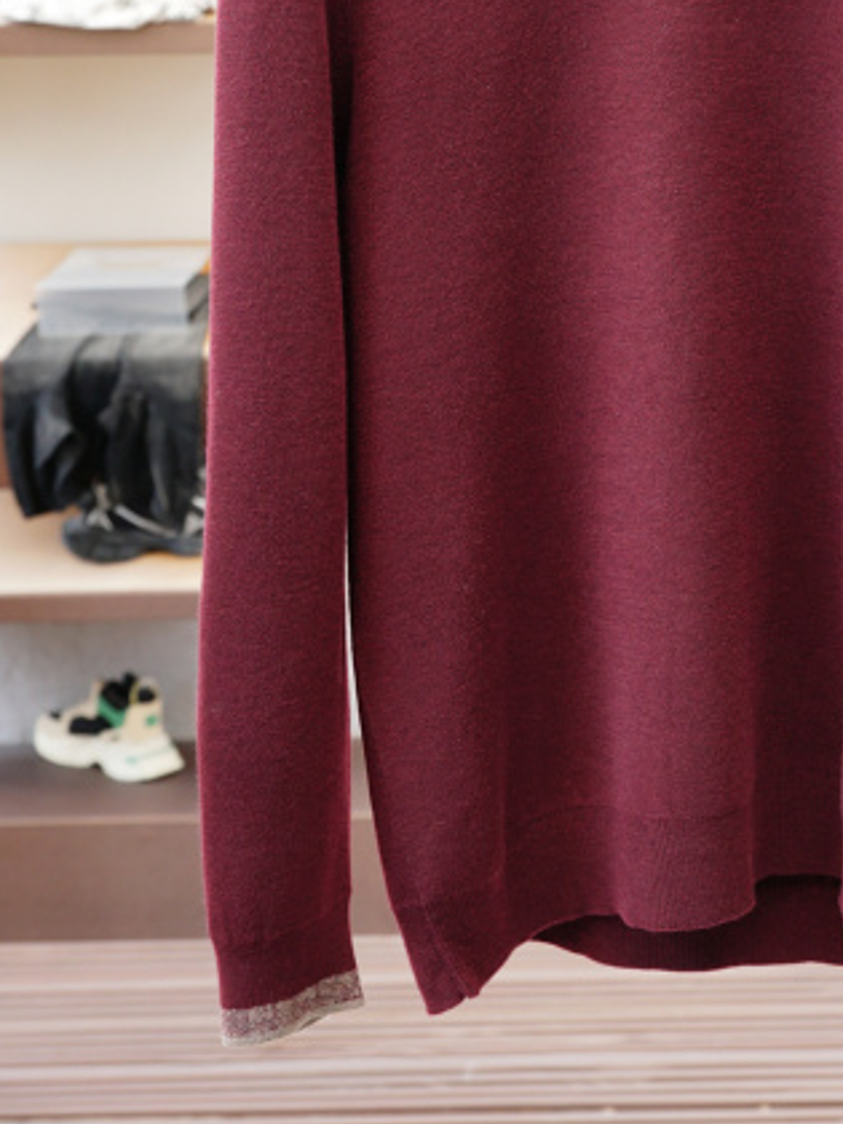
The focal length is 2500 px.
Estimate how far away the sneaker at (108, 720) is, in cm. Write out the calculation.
Edges: (34, 746), (177, 746)
Physical size parallel to the image plane ≈ 22.0 cm
Size in the image = 177 - 34 = 143 px
Depth = focal length × physical size / size in the image = 2500 × 22.0 / 143 = 384.6 cm
